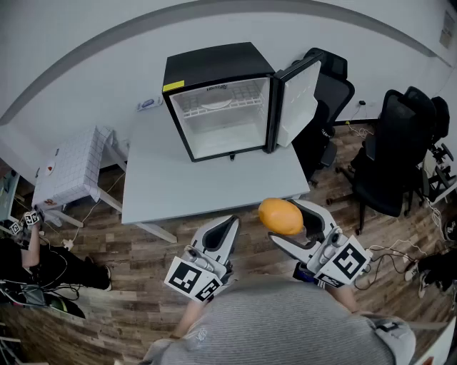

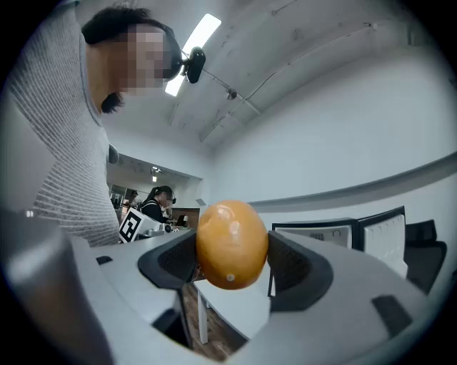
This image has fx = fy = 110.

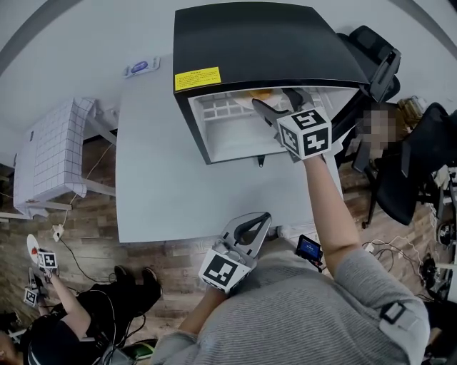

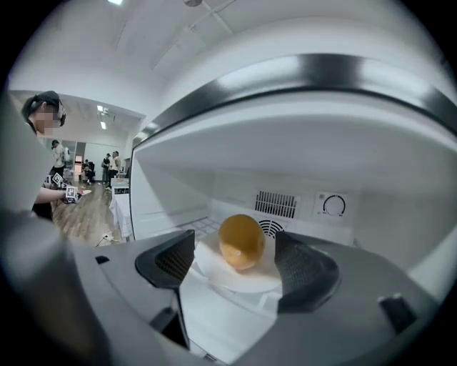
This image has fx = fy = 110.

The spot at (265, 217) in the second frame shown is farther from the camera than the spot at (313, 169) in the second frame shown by 0.44 m.
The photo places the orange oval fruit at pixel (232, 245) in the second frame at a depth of 0.07 m.
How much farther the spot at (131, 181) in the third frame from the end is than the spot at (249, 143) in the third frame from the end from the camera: 2.56 m.
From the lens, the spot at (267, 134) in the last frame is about 0.06 m away.
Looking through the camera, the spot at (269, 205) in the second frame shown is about 1.41 m away.
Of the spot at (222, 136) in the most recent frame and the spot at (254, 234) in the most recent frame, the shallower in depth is the spot at (222, 136) in the most recent frame.
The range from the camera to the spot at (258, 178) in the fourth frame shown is 0.25 m.
